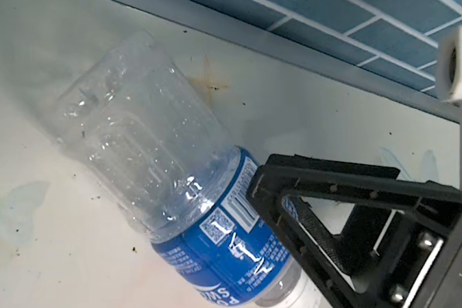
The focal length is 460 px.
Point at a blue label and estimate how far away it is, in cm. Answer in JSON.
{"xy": [228, 254], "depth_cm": 20.0}
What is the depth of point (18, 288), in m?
0.201
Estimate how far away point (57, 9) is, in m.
0.243
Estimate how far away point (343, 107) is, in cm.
39.2
